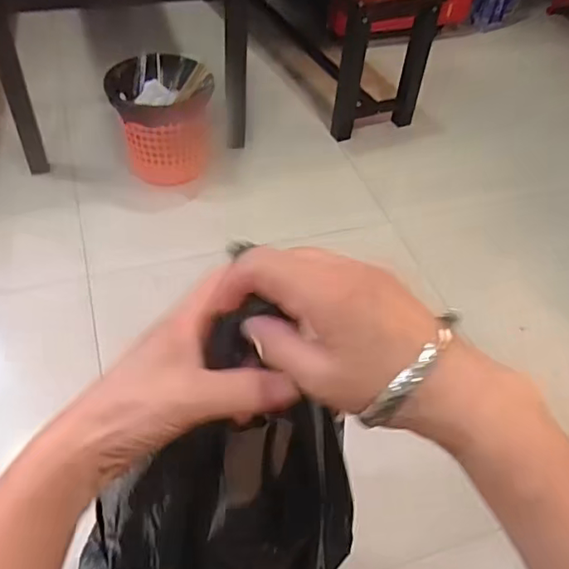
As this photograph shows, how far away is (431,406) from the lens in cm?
23.9

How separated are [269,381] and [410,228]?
1.831 m

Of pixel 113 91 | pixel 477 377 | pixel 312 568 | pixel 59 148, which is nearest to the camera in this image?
pixel 477 377

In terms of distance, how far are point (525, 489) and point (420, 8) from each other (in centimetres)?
166.4

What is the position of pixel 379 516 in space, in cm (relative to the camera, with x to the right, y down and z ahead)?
(15.6, 38.2, 92.5)

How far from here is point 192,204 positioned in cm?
158.5

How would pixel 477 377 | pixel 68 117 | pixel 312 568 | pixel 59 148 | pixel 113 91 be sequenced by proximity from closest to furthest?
pixel 477 377 → pixel 312 568 → pixel 113 91 → pixel 59 148 → pixel 68 117

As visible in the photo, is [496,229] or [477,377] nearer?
[477,377]

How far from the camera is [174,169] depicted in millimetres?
1547

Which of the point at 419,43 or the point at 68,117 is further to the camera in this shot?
the point at 68,117

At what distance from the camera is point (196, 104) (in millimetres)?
1523

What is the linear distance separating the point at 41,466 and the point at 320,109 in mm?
1914

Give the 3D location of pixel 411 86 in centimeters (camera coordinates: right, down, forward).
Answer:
(40.2, -62.4, 177.1)

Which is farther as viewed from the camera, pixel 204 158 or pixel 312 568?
pixel 204 158

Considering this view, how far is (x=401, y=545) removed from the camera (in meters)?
0.908

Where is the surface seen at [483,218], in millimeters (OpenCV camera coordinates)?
(710, -236, 2005)

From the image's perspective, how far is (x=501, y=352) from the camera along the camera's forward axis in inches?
76.64

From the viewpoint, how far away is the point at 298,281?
0.818 feet

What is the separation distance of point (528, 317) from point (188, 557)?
1755mm

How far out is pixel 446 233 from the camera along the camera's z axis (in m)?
2.033

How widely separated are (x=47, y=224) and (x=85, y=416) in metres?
1.522

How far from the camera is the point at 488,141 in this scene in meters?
2.056

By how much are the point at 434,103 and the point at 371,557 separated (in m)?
1.640
